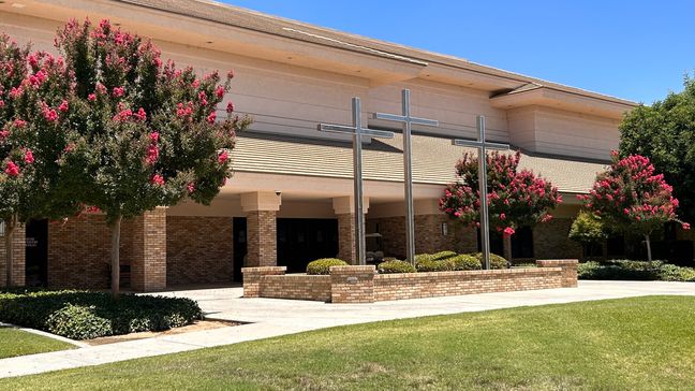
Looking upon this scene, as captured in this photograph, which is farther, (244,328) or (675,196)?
(675,196)

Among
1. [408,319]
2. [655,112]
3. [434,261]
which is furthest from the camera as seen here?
[655,112]

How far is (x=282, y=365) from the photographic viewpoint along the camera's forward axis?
343 inches

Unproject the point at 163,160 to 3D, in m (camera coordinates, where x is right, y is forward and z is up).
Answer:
(-3.73, 14.27, 0.71)

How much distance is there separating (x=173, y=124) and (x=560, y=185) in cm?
2263

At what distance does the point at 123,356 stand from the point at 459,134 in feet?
92.3

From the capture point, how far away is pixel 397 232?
103ft

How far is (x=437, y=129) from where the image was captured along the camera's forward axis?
36000 millimetres

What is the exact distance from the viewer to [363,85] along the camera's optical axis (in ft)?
101

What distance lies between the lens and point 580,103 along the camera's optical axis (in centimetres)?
3847

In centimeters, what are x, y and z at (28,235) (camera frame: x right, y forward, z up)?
(-1046, 2308, -132)

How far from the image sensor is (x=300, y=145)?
26781mm

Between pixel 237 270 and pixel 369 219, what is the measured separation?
7366 millimetres

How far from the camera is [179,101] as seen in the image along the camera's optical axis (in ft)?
48.6

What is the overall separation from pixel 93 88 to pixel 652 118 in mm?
26142

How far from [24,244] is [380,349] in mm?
14105

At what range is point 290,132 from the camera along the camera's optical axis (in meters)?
28.2

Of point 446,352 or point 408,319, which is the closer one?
point 446,352

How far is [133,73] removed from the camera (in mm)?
14898

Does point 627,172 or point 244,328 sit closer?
point 244,328

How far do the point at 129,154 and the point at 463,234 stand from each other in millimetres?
19839

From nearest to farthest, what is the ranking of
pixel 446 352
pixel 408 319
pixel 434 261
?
1. pixel 446 352
2. pixel 408 319
3. pixel 434 261

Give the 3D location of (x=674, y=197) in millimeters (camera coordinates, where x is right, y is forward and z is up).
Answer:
(14235, 30688, -70)
